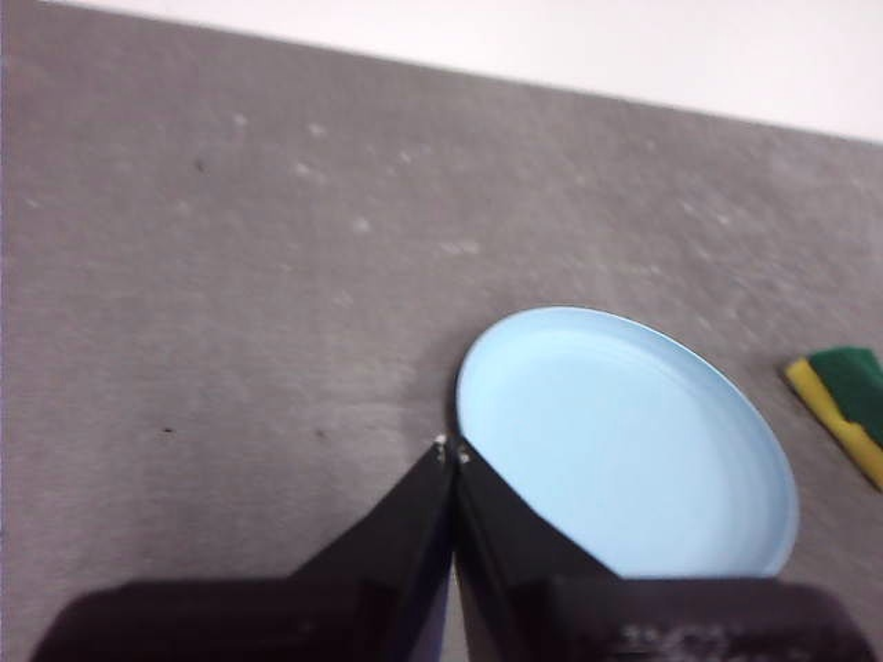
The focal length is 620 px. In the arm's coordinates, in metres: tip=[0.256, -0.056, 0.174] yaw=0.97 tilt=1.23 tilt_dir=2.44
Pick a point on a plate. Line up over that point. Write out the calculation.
Plate: at (632, 447)
Going straight down, the gripper lands: below the picture
Error right in the picture: about 0.154 m
Error up in the picture: about 0.159 m
Picture right, in the arm's axes = (cos(yaw), sin(yaw)) = (cos(0.97), sin(0.97)) = (0.565, 0.825)
Picture up, in the arm's axes = (-sin(yaw), cos(yaw)) = (-0.825, 0.565)
Move = error right * picture right + error up * picture up = 0.154 * (0.565, 0.825) + 0.159 * (-0.825, 0.565) = (-0.044, 0.217) m
Goal = tip + move = (0.256, -0.056) + (-0.044, 0.217) = (0.212, 0.161) m
Length of the move = sqrt((-0.044)^2 + 0.217^2) = 0.221 m
Already lined up (within 0.02 m)? 0.221 >= 0.02, so no
